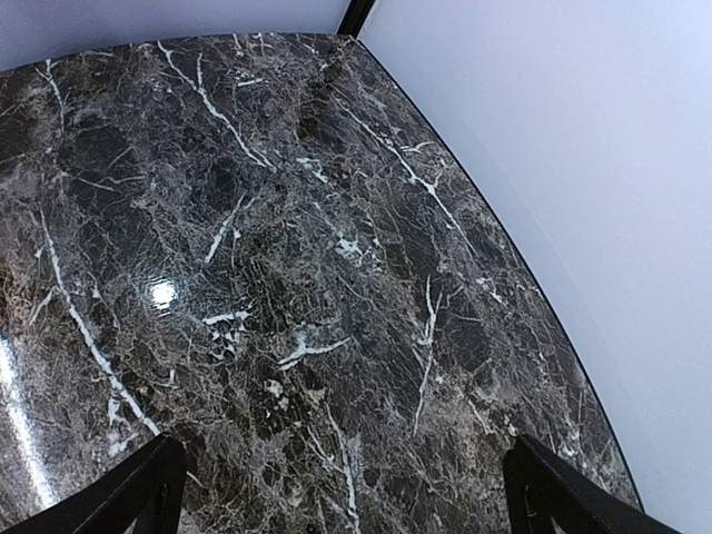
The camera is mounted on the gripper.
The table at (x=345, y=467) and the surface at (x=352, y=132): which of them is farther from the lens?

The surface at (x=352, y=132).

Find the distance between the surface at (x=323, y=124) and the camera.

About 460mm.

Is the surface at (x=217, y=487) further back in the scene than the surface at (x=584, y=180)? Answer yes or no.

No.

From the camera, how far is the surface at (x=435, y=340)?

About 373mm.

